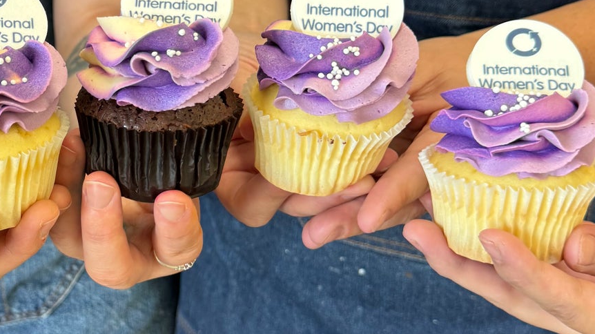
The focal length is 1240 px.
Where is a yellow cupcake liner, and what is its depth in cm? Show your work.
Location: (509, 209)
Edges: (433, 206), (586, 210)
Size in the image = √((586 − 433)² + (210 − 206)²) = 153 px
True size ≈ 6.0 cm
Depth = focal length × true size ÷ size in the image = 1240 × 6.0 ÷ 153 = 48.6 cm
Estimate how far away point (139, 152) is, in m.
0.498
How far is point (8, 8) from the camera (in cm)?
48.5
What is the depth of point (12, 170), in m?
0.484
